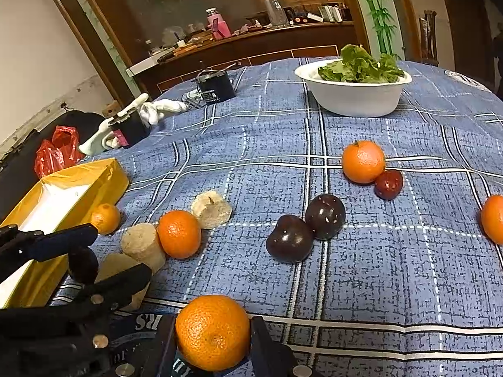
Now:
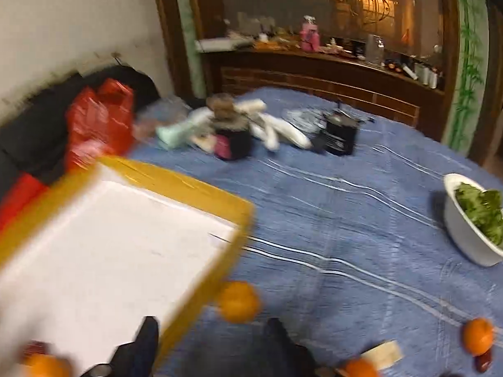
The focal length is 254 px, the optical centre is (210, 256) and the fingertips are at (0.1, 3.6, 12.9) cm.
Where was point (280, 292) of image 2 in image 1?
[140, 205]
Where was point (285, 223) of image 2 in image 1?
[154, 164]
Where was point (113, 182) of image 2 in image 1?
[53, 193]
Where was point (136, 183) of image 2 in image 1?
[65, 186]
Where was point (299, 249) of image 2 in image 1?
[162, 174]
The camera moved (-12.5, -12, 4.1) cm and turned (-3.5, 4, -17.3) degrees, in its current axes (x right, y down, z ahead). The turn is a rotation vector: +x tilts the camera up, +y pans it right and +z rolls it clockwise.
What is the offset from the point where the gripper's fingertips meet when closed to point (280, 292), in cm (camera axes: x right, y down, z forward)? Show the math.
Same point in image 1: (140, 205)
Lens distortion: small
Without the rotation = (140, 205) rotated by (3.5, -4, 17.3) degrees = (141, 166)
Parallax in x = 141 − 280 = -139 px
Pixels from centre = 141 − 210 = -69 px
Depth = (focal length × move right − pixels from centre × move ahead) ÷ parallax = (254 × (-12.5) − (-69) × 4.1) ÷ (-139) = (-3175 − (-282.9)) ÷ (-139) = -2892.1 ÷ (-139) = 20.8 cm
Right of the camera ≈ 6.0 cm
Down from the camera ≈ 3.1 cm
From the fingertips = (right, down, depth) − fingertips = (6.0, 3.1, 20.8) − (0.1, 3.6, 12.9) = (5.9, -0.5, 7.9) cm
Would closing now pinch that exact spot? no
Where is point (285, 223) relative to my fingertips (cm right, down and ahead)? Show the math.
Same point in image 1: (154, 164)
Lens distortion: small
Without the rotation = (154, 164) rotated by (3.5, -4, 17.3) degrees = (167, 129)
Parallax in x = 167 − 285 = -118 px
Pixels from centre = 167 − 210 = -43 px
Depth = (focal length × move right − pixels from centre × move ahead) ÷ parallax = (254 × (-12.5) − (-43) × 4.1) ÷ (-118) = (-3175 − (-176.3)) ÷ (-118) = -2998.7 ÷ (-118) = 25.4 cm
Right of the camera ≈ 7.8 cm
Down from the camera ≈ -3.4 cm
From the fingertips = (right, down, depth) − fingertips = (7.8, -3.4, 25.4) − (0.1, 3.6, 12.9) = (7.7, -7.0, 12.5) cm
Would closing now pinch that exact spot? no
